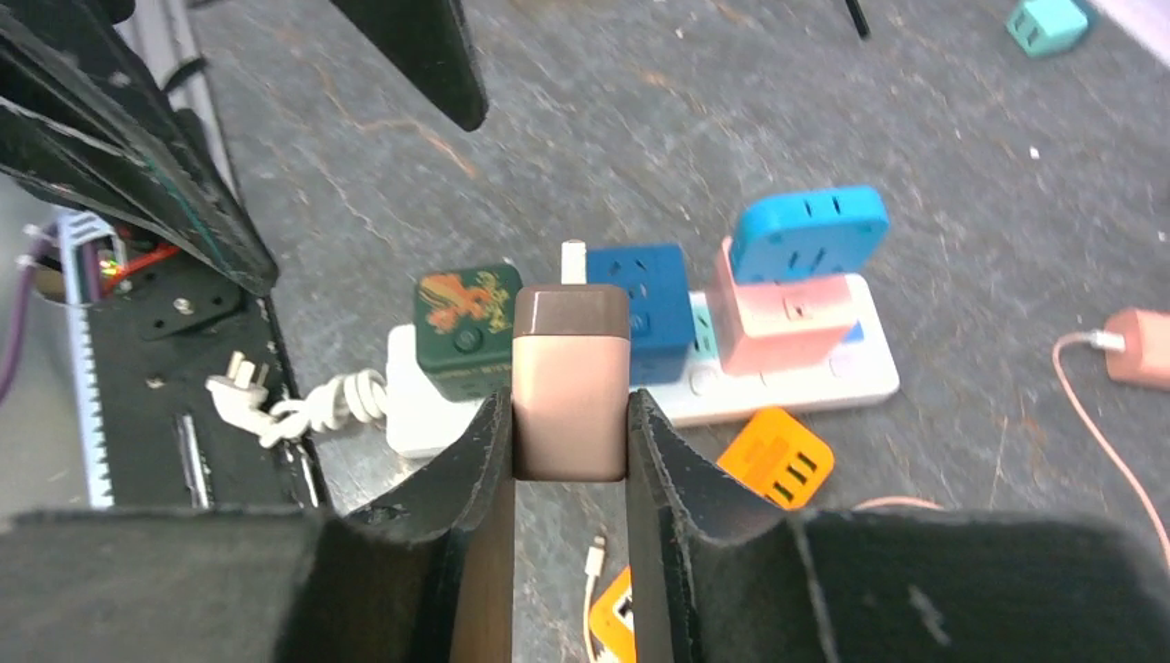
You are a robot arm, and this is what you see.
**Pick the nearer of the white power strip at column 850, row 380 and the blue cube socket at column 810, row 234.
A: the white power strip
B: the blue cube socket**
B

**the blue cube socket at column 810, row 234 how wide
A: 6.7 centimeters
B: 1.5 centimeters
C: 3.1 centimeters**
A

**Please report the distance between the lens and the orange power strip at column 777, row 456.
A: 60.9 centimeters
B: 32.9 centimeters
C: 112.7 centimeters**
B

